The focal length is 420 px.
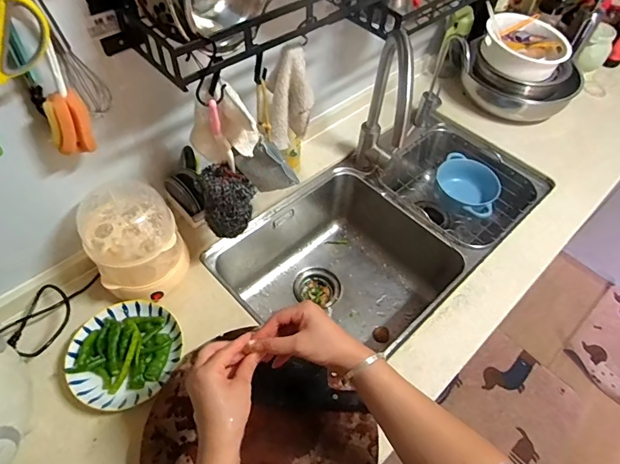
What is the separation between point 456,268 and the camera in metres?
0.892

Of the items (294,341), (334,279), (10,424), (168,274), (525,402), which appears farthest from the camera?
(525,402)

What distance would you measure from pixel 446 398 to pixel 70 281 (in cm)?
122.8

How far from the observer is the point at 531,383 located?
58.49 inches

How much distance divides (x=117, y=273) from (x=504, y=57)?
0.978 meters

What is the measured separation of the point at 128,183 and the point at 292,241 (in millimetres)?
484

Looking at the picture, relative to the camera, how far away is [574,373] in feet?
4.926

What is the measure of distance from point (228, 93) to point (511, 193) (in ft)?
2.470

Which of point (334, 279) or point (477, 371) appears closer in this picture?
point (334, 279)

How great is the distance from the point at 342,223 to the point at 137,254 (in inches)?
21.56

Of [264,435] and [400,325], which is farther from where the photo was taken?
[400,325]

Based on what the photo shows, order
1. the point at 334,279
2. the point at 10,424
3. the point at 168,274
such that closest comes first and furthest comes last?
the point at 10,424 → the point at 168,274 → the point at 334,279

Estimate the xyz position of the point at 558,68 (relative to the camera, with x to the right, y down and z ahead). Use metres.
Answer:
(0.606, -0.400, 1.029)

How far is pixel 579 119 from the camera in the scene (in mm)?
1137

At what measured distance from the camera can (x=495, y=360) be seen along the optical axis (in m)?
1.549

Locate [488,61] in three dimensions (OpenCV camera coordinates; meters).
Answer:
(0.438, -0.419, 1.032)

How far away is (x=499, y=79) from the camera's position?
103.1 cm

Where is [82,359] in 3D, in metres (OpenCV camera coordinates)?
(-0.351, 0.197, 0.648)

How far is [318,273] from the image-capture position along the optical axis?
1028 mm

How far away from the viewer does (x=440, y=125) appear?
1.083 metres

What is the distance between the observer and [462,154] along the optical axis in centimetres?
105.0

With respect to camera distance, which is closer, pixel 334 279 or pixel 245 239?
pixel 245 239

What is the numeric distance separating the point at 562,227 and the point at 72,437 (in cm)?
101.6
